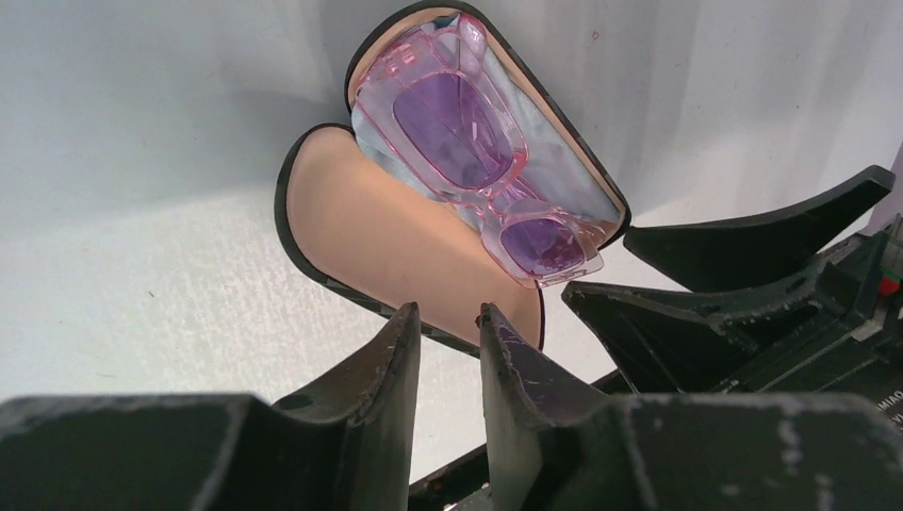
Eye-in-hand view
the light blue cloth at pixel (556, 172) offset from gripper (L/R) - 2 inches right
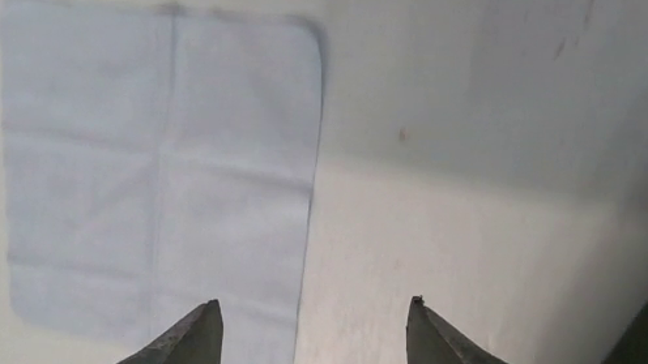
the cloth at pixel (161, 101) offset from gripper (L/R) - 2 inches left
